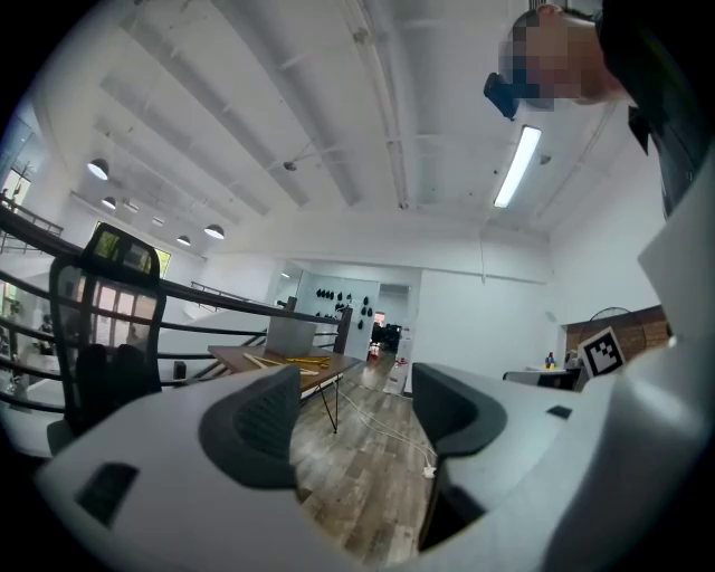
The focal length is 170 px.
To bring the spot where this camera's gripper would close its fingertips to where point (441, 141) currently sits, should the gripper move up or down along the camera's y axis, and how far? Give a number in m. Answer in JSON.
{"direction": "up", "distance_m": 1.953}

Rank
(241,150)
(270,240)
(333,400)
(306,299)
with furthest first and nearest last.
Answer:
(306,299), (270,240), (241,150), (333,400)

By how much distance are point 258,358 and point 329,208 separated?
365.9cm

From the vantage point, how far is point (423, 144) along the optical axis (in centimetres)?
185.4

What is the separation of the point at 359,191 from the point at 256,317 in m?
3.16

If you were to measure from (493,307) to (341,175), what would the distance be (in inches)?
140.09

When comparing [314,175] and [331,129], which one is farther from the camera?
[314,175]

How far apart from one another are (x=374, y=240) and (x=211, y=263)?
242.27 inches

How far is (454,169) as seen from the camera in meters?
2.06

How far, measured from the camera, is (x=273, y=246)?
4.01 m

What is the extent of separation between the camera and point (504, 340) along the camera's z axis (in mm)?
2082

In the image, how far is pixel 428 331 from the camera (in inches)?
97.67

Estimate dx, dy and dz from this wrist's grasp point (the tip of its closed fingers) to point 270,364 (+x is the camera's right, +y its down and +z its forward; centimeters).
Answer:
(-47.0, 39.2, 68.4)

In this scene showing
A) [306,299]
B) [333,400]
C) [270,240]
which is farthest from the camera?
[306,299]

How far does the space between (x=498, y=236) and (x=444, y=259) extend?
3.885 feet

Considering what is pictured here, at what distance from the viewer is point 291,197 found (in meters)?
3.60

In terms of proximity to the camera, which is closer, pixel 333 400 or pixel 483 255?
pixel 333 400

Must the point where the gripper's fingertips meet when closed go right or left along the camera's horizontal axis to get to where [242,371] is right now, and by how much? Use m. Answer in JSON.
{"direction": "left", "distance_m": 0.517}

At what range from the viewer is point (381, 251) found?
3.03 m

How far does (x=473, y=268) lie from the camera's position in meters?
2.45

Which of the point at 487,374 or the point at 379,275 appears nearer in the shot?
the point at 487,374

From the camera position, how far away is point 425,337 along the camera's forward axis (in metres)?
2.47

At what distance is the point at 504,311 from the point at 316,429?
9.980 ft

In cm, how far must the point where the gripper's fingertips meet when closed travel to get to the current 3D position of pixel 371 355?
525.5

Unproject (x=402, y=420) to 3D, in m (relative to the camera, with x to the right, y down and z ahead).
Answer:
(0.520, 1.562, 1.540)

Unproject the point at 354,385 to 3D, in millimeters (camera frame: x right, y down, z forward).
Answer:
(-30, 1674, 2452)

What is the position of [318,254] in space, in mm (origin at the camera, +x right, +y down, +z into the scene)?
(-793, -598, 3454)
